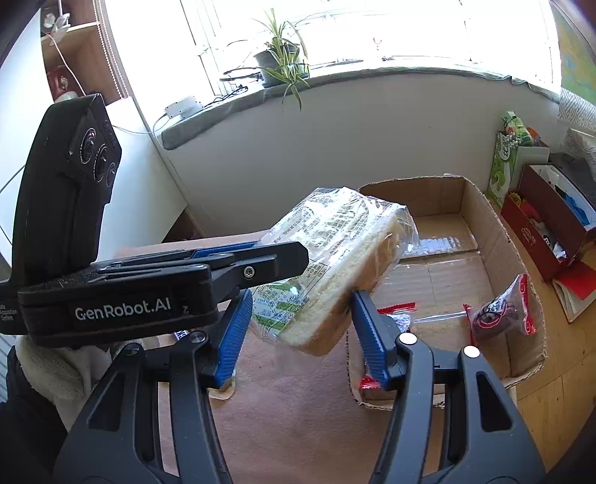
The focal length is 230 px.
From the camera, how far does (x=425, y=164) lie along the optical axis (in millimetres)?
623

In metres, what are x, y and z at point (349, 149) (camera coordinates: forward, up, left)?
(0.633, 0.252, -0.149)

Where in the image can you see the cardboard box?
[499,238]

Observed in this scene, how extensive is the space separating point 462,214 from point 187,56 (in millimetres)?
1414

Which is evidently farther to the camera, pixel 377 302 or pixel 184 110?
pixel 184 110

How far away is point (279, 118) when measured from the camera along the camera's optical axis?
0.594 m

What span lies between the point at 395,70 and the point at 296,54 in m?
0.269

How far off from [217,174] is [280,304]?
0.727m

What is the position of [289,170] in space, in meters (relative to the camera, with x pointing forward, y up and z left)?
(0.705, 0.204, 0.031)

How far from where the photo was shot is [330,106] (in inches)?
21.88

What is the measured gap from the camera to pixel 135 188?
24.26 inches

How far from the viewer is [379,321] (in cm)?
8.5

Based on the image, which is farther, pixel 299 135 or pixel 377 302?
pixel 299 135

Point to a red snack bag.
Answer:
(503,313)

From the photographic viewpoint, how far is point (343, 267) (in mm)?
111

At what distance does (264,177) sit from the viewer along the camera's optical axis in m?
0.732

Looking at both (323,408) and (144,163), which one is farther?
(144,163)

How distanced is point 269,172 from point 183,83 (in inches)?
26.47

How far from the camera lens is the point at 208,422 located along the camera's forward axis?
0.041 meters
